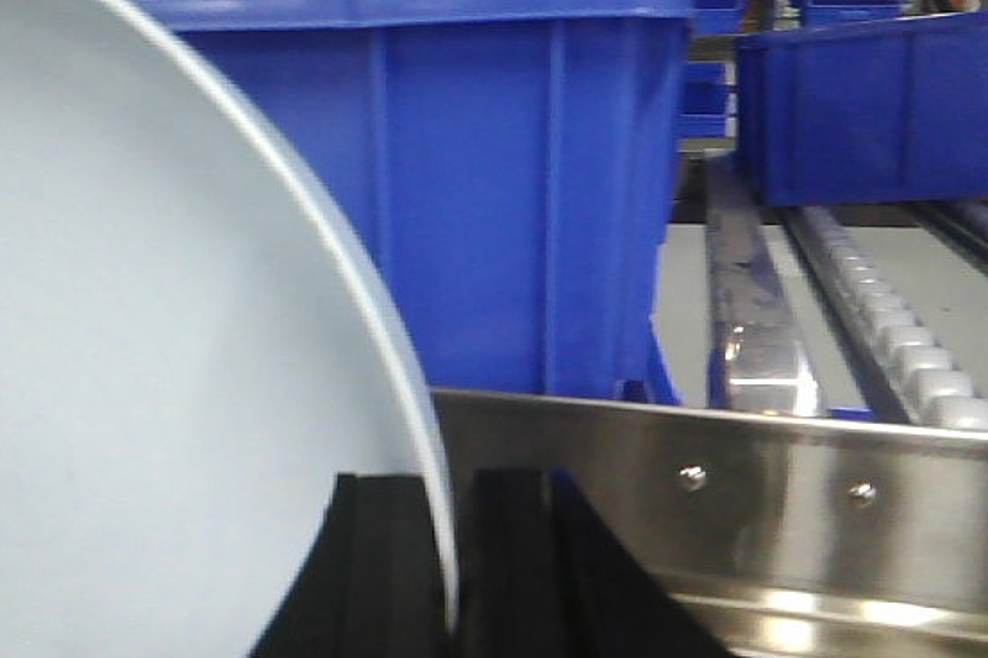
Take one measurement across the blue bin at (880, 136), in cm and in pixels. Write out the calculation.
Physical size ≈ 16.8 cm
Edge pixels: (875, 22), (883, 200)
Size in pixels = √((883 − 875)² + (200 − 22)²) = 178 px
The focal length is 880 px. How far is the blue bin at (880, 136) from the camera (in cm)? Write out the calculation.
Distance from the camera = focal length × physical size ÷ size in pixels = 880 × 16.8 ÷ 178 = 83.1 cm
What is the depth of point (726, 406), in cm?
36.6
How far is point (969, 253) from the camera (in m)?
0.805
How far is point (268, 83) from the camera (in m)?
0.309
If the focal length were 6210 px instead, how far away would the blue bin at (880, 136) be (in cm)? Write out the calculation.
Distance from the camera = focal length × physical size ÷ size in pixels = 6210 × 16.8 ÷ 178 = 586.1 cm
